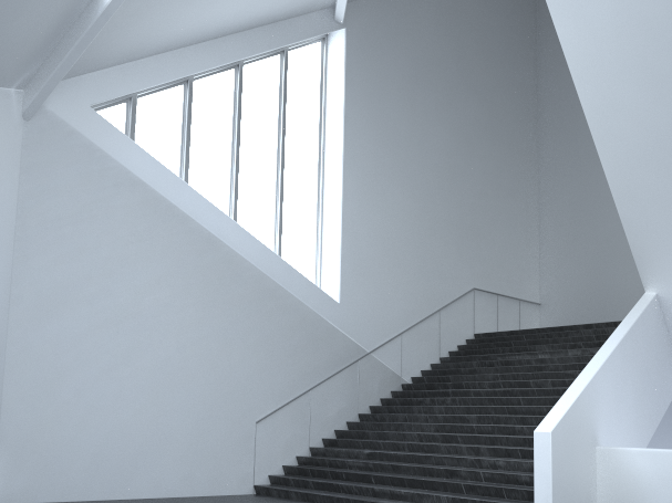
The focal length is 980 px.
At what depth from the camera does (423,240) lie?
73.5ft

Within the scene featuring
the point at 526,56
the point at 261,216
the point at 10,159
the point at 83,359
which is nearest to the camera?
the point at 10,159

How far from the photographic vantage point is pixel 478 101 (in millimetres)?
24980

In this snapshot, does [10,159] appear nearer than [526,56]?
Yes

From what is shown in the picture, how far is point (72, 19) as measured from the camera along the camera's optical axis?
1336 cm

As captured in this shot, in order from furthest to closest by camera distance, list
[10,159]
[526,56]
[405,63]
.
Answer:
[526,56] → [405,63] → [10,159]

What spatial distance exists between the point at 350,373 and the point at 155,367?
518 centimetres

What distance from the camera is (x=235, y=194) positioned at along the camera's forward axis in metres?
18.4

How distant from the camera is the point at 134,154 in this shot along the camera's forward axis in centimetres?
1594

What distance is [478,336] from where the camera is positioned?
23655 millimetres

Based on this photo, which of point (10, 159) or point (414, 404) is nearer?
point (10, 159)

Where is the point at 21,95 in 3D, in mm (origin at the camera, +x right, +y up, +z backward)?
(-4606, 2289, -14173)

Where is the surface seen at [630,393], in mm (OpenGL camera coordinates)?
(4523, -2184, -15389)

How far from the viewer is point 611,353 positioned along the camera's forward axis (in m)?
14.6

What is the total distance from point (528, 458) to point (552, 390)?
282 centimetres

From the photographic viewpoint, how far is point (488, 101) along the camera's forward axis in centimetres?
2537

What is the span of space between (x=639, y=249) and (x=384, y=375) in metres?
6.32

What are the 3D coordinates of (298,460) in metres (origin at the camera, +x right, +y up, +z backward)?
(-0.71, -3.92, -18.32)

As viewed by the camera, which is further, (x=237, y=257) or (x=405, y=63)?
(x=405, y=63)

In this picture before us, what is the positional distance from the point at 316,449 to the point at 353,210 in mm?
5049

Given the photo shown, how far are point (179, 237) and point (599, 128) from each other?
6963 millimetres

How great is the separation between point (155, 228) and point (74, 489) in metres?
4.40

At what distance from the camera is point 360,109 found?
20982 mm
